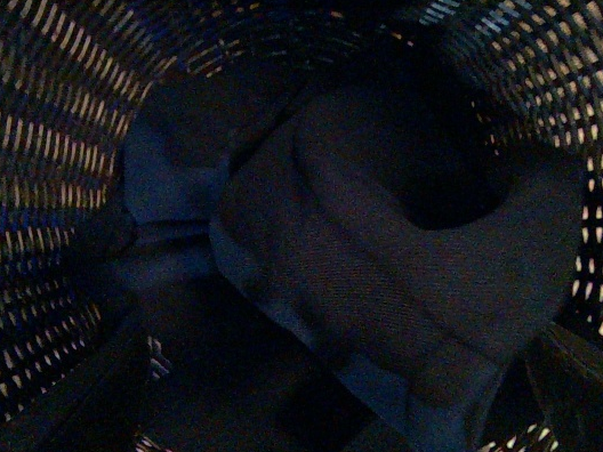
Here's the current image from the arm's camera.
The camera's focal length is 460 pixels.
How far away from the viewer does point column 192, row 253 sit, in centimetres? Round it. Approx. 28 centimetres.
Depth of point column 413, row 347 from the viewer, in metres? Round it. Approx. 0.13 metres.
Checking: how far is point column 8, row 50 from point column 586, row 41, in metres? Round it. Approx. 0.29 metres.
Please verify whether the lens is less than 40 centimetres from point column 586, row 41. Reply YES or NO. YES.
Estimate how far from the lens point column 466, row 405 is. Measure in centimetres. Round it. Approx. 11 centimetres.
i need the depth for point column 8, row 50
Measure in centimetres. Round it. Approx. 22 centimetres.
